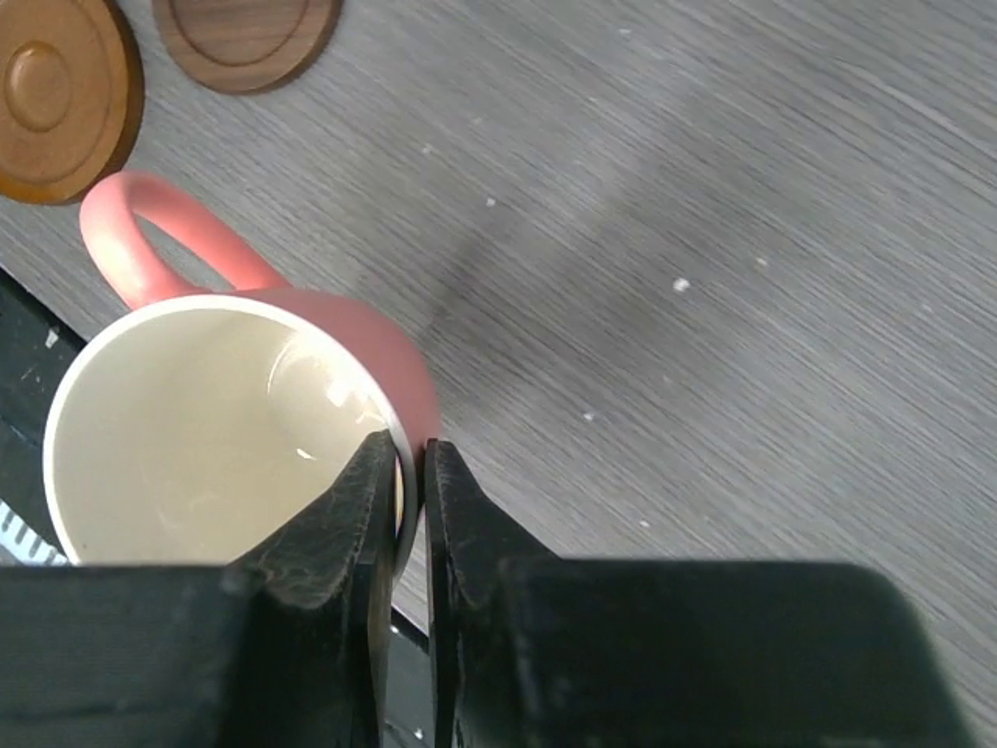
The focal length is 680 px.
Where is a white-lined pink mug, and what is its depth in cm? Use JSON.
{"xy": [226, 393], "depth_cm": 18.2}
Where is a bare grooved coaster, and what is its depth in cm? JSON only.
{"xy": [44, 66], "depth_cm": 31.4}
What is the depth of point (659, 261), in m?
0.256
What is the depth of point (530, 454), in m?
0.283
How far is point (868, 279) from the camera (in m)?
0.237
